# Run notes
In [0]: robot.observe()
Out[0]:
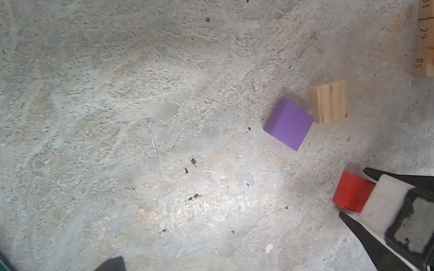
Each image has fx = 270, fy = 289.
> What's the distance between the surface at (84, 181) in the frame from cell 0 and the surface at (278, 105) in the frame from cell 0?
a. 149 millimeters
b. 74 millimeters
a
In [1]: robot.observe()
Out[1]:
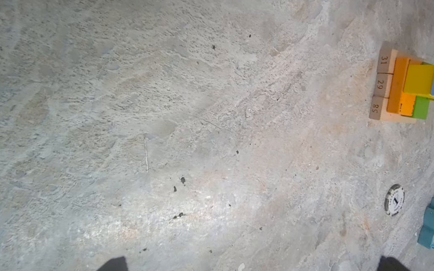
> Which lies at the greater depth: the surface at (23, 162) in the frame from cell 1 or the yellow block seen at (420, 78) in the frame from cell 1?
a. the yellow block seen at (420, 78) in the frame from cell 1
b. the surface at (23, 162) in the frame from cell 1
a
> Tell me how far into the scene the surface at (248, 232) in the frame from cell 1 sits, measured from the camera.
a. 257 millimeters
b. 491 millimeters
a
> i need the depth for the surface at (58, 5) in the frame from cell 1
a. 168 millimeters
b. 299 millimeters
a
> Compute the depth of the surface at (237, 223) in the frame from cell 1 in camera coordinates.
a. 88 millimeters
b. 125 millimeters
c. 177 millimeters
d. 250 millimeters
d
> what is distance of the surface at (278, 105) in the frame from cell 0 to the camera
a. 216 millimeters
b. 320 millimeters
a
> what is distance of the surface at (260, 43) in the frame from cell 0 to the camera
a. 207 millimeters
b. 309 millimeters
a
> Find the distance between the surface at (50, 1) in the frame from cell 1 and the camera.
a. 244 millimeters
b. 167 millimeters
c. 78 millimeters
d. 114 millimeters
b
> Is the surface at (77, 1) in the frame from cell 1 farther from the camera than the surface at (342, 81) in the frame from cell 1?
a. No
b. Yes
a
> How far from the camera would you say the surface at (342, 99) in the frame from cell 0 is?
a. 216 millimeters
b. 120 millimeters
a
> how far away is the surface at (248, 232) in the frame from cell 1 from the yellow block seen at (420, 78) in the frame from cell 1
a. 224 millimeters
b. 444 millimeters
a
